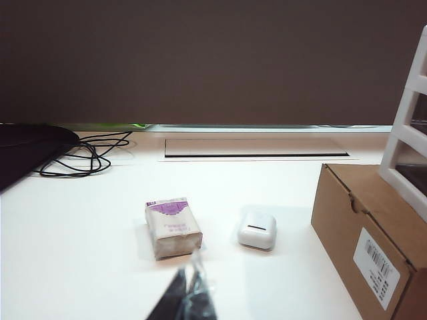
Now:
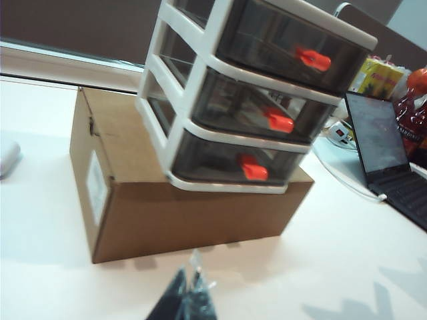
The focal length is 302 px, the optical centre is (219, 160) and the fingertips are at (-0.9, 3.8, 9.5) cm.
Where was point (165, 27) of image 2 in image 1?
[418, 97]
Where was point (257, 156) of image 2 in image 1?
out of view
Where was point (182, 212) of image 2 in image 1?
out of view
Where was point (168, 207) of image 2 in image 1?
out of view
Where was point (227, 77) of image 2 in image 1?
out of view
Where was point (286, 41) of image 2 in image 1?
out of view
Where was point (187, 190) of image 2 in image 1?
out of view
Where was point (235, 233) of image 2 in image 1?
out of view
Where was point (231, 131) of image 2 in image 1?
out of view
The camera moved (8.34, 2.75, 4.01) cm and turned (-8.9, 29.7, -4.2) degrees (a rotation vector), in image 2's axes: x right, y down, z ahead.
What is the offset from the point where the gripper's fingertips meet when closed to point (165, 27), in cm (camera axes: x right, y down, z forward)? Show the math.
Same point in image 1: (418, 97)
Lens distortion: small
With the camera's turn undone = (418, 97) rotated by (8.9, -29.7, 4.2) degrees = (247, 68)
Disparity in x = 247 - 165 = 82 px
Pixels from centre = 247 - 219 = 28 px
Depth = (focal length * move right - pixels from centre * move ahead) / disparity = (302 * 8.34 - 28 * 4.01) / 82 = (2518.68 - 112.28) / 82 = 2406.4 / 82 = 29.3 cm
Right of the camera = (x - centre x) * depth / focal length = (165 - 219) * 29.3 / 302 = -5.2 cm
Down from the camera = (y - centre y) * depth / focal length = (27 - 160) * 29.3 / 302 = -12.9 cm
Offset = (right, down, depth) - fingertips = (-5.2, -12.9, 29.3) - (-0.9, 3.8, 9.5) = (-4.3, -16.7, 19.8) cm
Is that point where the fingertips would close? no
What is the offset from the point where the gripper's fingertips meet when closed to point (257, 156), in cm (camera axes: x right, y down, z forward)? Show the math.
Same point in image 1: out of view, so can't triangulate
Depth by eye: about 27.8 cm
Right of the camera = (x - centre x) * depth / focal length = (257 - 219) * 27.8 / 302 = 3.5 cm
Down from the camera = (y - centre y) * depth / focal length = (156 - 160) * 27.8 / 302 = -0.4 cm
Offset = (right, down, depth) - fingertips = (3.5, -0.4, 27.8) - (-0.9, 3.8, 9.5) = (4.4, -4.2, 18.3) cm
Is that point where the fingertips would close? no
